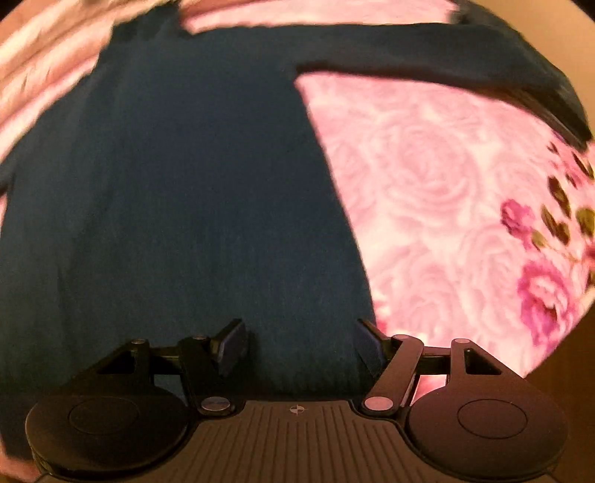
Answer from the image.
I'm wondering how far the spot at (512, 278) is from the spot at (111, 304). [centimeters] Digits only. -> 35.1
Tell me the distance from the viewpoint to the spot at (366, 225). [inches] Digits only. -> 8.5
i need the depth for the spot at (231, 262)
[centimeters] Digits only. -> 20.1
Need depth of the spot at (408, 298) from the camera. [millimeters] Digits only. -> 195
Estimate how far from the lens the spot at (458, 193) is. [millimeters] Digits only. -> 227
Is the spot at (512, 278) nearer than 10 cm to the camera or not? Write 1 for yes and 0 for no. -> 0
